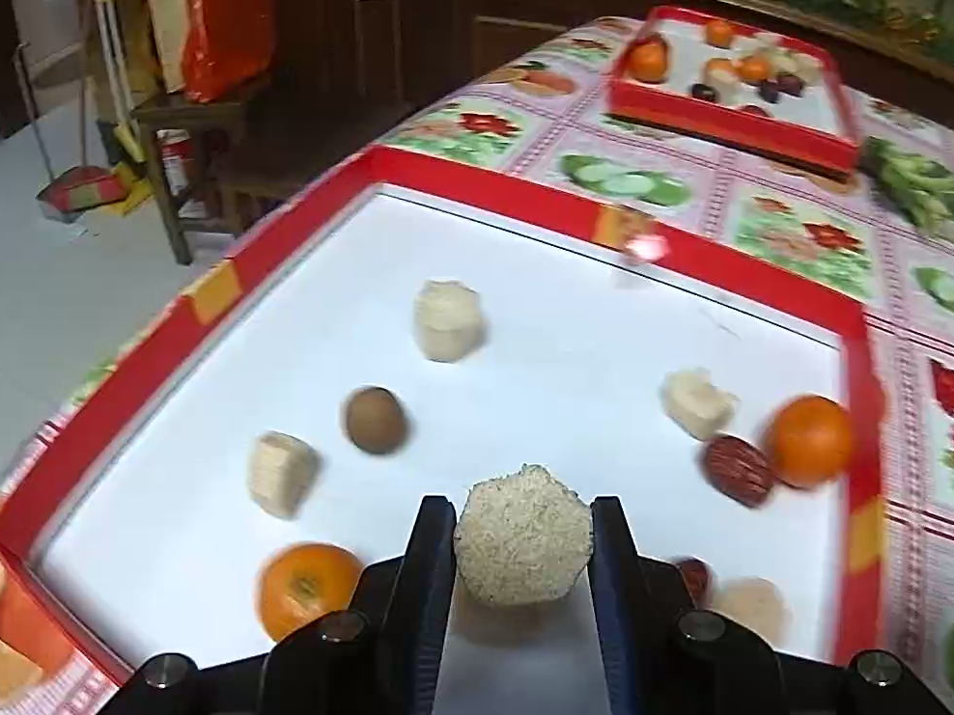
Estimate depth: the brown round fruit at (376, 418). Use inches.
7.3in.
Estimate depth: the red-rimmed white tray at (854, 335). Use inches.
9.7in.
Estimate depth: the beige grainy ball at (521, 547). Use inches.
4.4in.
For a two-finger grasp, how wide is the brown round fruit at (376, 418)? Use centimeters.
My estimate is 2.2cm.
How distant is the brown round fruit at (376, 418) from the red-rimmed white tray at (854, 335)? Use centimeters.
It comes to 21.2cm.
